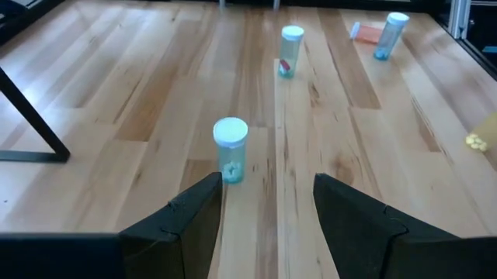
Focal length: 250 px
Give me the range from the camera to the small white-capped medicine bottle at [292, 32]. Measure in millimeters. 299 millimeters
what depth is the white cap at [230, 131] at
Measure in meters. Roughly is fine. 0.19 meters
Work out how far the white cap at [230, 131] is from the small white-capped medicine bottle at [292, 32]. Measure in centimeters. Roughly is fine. 18 centimeters
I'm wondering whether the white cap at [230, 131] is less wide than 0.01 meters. no
